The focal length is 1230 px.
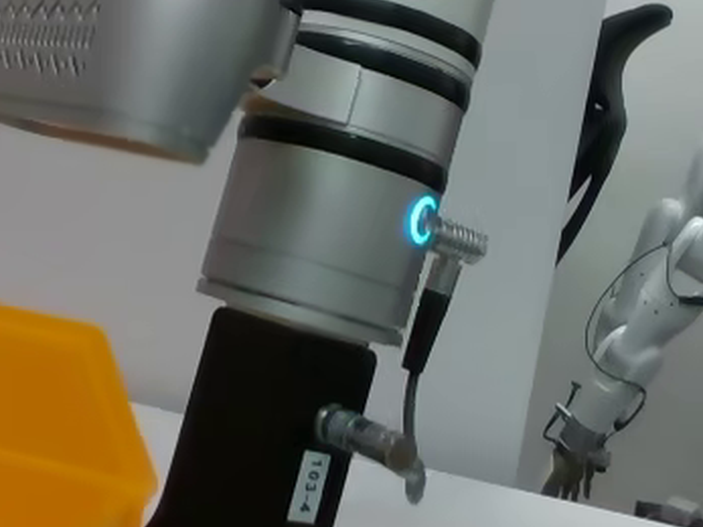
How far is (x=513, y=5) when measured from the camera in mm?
793

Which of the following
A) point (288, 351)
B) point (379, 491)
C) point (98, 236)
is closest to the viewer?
point (288, 351)

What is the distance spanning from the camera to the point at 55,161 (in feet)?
2.749

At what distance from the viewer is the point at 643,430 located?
255.6cm

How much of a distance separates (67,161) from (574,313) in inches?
73.33

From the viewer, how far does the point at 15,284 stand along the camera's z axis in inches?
33.63

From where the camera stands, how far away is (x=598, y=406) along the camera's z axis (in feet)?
6.569

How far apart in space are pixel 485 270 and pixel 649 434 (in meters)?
1.840

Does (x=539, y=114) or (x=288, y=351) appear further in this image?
(x=539, y=114)

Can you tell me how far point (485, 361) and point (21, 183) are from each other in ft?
1.112

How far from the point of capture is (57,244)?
84.7 centimetres

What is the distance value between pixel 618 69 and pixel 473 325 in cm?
128.9

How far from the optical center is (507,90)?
0.802 meters

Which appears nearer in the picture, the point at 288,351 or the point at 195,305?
the point at 288,351

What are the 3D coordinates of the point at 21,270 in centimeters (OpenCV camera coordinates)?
(-22.9, 0.5, 85.2)

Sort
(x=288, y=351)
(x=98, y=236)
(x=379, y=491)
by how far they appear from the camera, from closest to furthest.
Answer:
(x=288, y=351)
(x=379, y=491)
(x=98, y=236)

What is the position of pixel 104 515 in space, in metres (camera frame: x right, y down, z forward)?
(-0.096, 0.097, 0.480)

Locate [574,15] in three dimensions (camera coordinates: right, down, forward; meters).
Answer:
(0.142, -0.159, 0.790)

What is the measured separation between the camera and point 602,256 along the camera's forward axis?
2.567m

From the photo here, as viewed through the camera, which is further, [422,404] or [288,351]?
[422,404]

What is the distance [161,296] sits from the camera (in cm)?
84.6

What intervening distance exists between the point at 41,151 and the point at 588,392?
1345mm

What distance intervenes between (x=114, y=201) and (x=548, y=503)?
34.7cm
